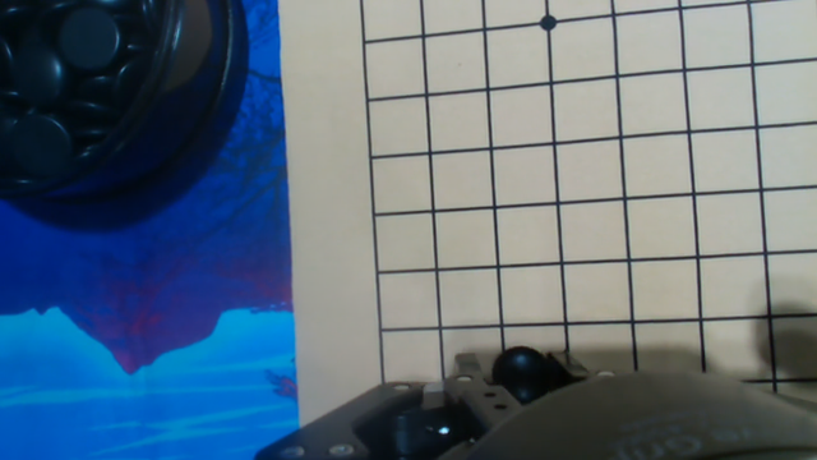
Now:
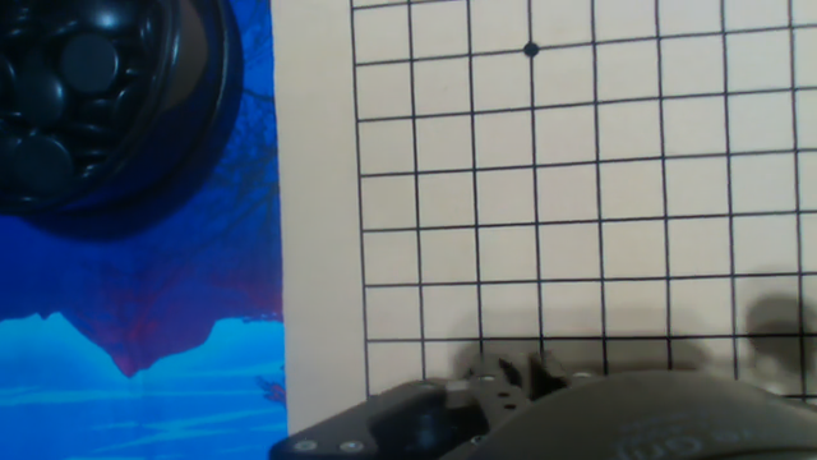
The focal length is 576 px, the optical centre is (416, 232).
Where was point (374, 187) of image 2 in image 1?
[386, 168]
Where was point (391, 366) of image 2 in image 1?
[407, 355]
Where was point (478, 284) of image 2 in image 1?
[497, 267]
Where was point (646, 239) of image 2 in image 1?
[674, 216]
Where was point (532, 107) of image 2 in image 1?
[551, 82]
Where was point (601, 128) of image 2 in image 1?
[624, 102]
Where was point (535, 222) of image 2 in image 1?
[556, 202]
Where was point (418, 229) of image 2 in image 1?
[433, 211]
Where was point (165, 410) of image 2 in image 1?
[169, 408]
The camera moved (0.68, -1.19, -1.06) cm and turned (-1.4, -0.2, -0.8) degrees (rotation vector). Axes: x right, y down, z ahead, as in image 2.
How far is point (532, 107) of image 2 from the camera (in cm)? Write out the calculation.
Match in image 1: (551, 82)
Lens distortion: small
Corrected for the turn = (551, 82) rotated by (1.4, 0.2, 0.8) degrees = (556, 69)
Shift in y = 69 - 107 = -38 px
Pixels from centre = 69 - 232 = -163 px
Depth = (focal length × move down - pixels from centre × move ahead) / shift = (576 × (-1.19) - (-163) × (-1.06)) / (-38) = (-685.44 - 172.78) / (-38) = -858.22 / (-38) = 22.6 cm
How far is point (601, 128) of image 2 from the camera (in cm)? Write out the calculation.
Match in image 1: (624, 102)
Lens distortion: small
Corrected for the turn = (624, 102) rotated by (1.4, 0.2, 0.8) degrees = (629, 90)
Shift in y = 90 - 128 = -38 px
Pixels from centre = 90 - 232 = -142 px
Depth = (focal length × move down - pixels from centre × move ahead) / shift = (576 × (-1.19) - (-142) × (-1.06)) / (-38) = (-685.44 - 150.52) / (-38) = -835.96 / (-38) = 22.0 cm
